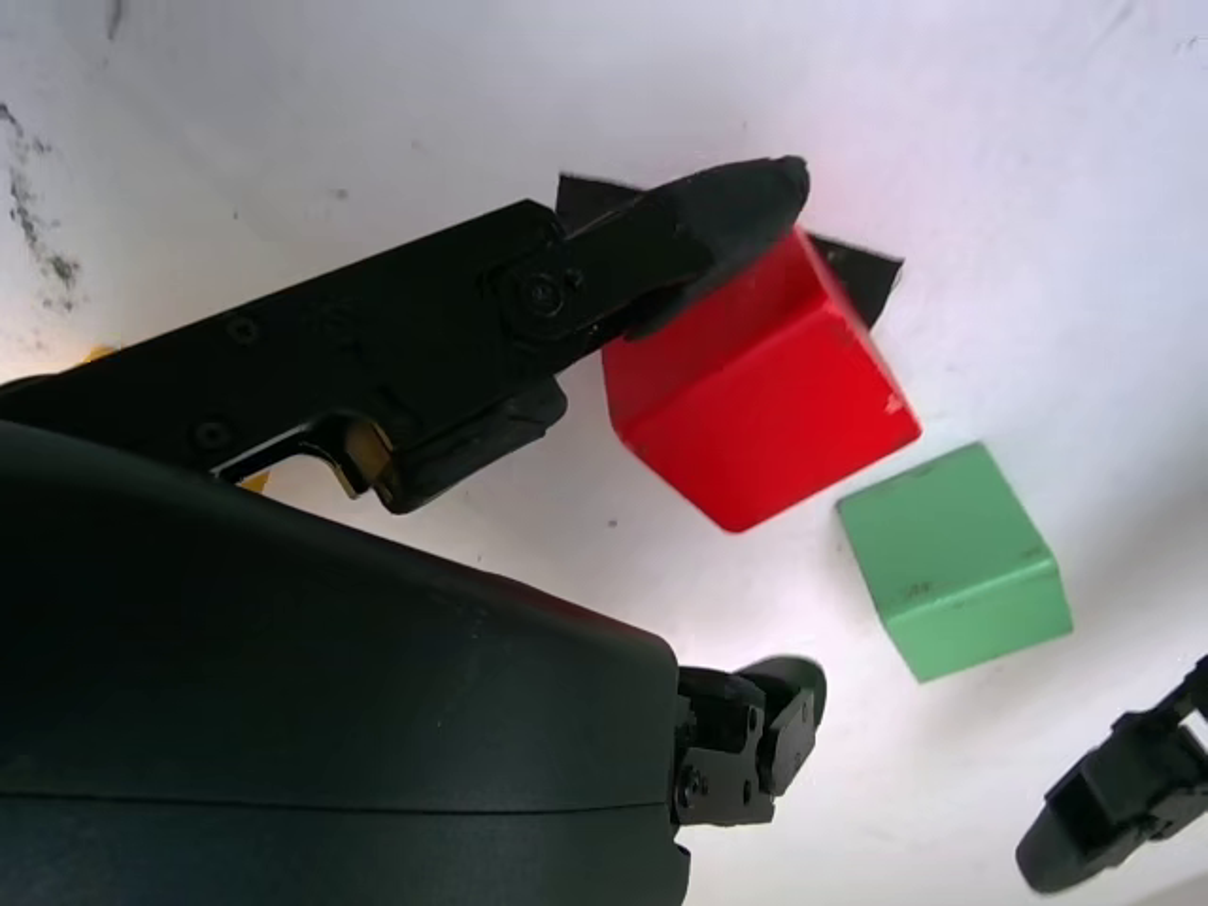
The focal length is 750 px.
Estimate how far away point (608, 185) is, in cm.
15.7
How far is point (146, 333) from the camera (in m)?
0.171
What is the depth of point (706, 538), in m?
0.247
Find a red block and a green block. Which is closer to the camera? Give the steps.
Red block: pixel (761, 397), depth ≈ 13.6 cm
Green block: pixel (957, 567), depth ≈ 20.4 cm
Compare the depths: 13.6 < 20.4
Closer to the camera: red block
